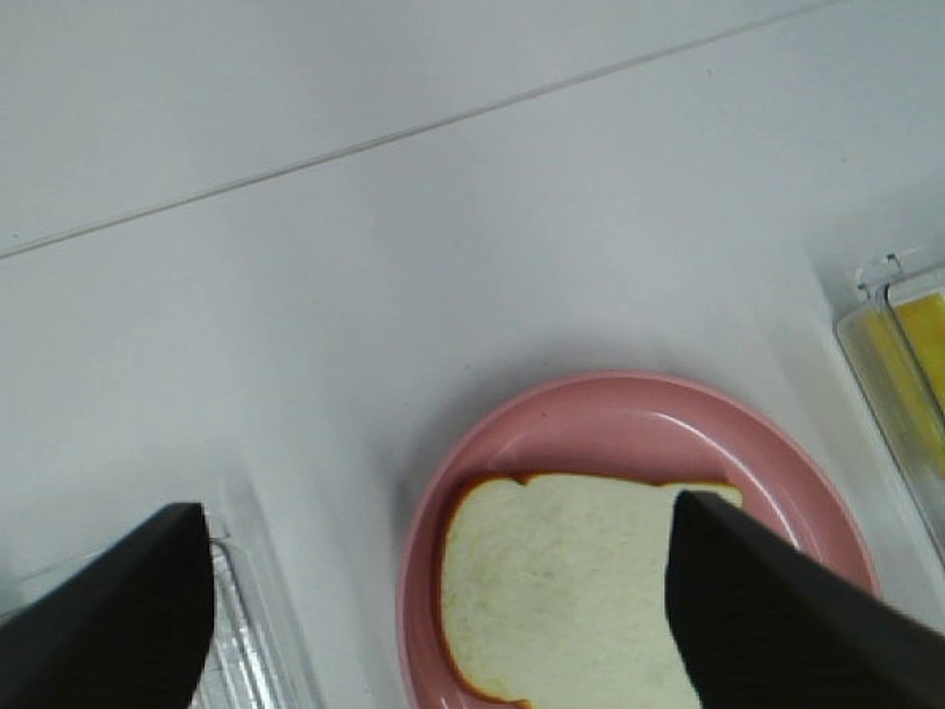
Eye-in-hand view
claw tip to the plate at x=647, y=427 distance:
26.4 cm
